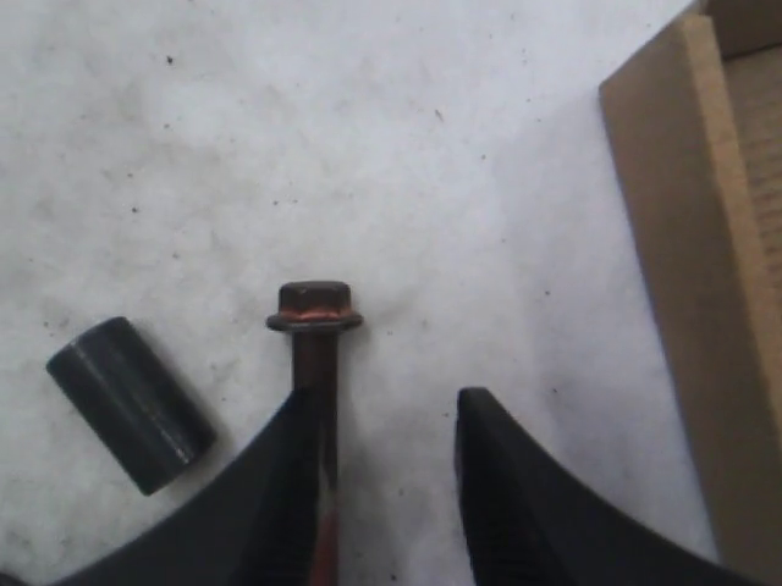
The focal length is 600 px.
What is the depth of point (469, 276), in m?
0.14
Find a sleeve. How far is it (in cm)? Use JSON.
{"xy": [132, 403], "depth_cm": 11.8}
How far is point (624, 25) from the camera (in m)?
0.14
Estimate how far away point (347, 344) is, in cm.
13.7
